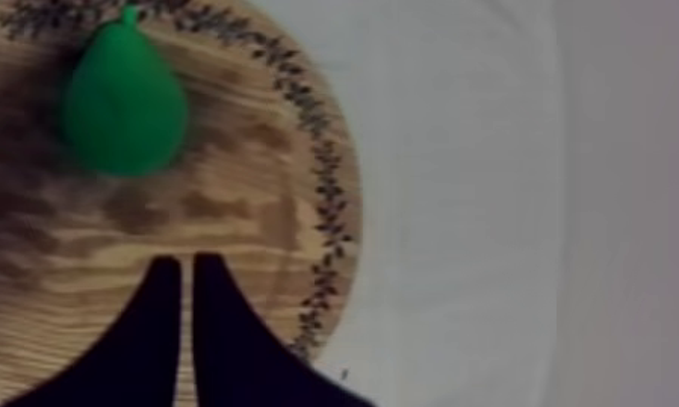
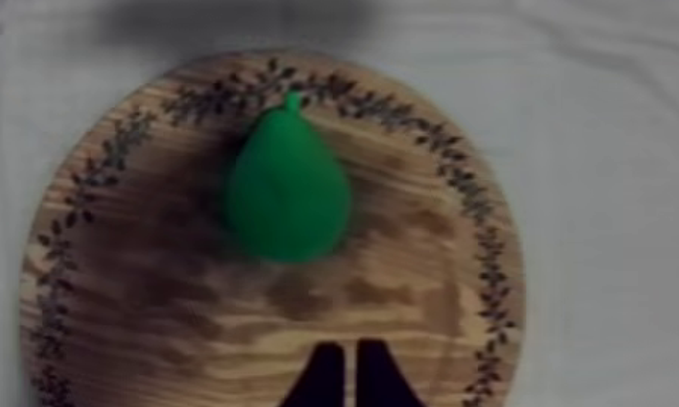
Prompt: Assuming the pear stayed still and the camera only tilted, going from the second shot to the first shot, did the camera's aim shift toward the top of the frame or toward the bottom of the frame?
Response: toward the bottom of the frame

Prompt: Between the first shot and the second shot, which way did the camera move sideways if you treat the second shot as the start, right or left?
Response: right

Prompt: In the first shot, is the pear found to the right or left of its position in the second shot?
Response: left

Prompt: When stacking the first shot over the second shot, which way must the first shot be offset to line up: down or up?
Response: down

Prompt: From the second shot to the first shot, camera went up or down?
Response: down

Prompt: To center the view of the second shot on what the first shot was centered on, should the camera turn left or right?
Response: right

